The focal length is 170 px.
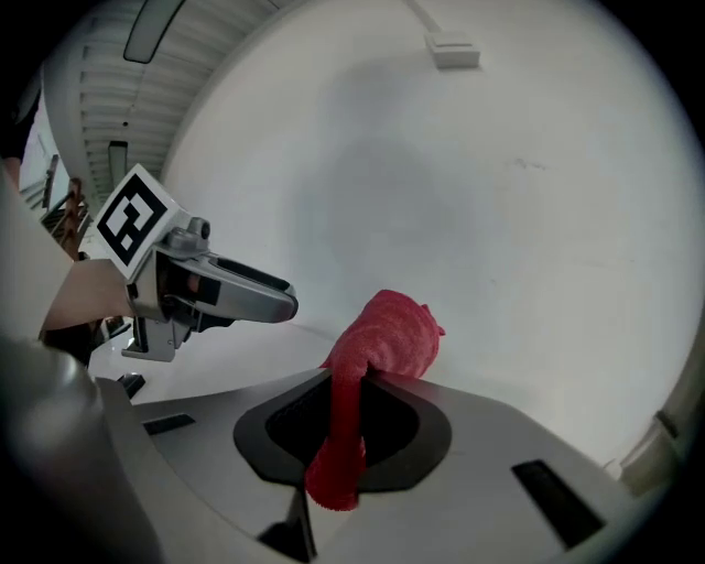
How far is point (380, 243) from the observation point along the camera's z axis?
28.0cm

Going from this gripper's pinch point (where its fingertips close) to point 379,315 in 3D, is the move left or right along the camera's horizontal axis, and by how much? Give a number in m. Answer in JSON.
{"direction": "right", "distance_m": 0.027}

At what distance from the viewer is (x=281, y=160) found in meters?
0.329

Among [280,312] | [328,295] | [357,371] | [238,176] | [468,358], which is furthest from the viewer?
[238,176]

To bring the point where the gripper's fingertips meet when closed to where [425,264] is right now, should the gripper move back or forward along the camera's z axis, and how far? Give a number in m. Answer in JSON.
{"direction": "forward", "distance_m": 0.148}

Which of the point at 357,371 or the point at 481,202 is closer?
the point at 357,371

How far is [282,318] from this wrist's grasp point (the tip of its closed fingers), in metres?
0.057

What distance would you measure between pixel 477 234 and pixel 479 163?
0.111 metres

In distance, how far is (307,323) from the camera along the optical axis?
1.311ft

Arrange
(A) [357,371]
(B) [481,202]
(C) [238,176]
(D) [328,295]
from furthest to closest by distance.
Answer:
(C) [238,176]
(D) [328,295]
(B) [481,202]
(A) [357,371]

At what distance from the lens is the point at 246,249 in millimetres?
452

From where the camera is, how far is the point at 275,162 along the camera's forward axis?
1.105 ft

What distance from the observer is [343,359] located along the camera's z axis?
0.091 metres

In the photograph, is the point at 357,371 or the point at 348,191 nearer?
the point at 357,371

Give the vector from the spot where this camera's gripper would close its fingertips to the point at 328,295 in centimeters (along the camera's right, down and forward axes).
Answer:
(-3.8, -2.9, 24.7)

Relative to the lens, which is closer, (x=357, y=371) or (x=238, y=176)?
(x=357, y=371)

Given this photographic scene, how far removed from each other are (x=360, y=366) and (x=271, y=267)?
40.0cm

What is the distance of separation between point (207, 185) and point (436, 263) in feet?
2.800

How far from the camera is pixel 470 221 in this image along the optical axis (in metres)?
0.210

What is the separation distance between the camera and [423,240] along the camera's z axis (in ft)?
0.813

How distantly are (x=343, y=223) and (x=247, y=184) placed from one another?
0.347 m

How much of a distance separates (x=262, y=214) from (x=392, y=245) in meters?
0.344

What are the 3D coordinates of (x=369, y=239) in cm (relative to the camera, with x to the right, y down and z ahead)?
(3.5, -7.9, 28.7)

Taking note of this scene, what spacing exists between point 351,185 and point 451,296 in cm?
25.8

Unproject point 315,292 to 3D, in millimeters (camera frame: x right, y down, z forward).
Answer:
(-77, 18, 367)

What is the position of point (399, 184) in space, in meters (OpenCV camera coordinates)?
(0.081, -0.164, 0.243)

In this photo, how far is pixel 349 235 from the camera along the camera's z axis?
302 mm
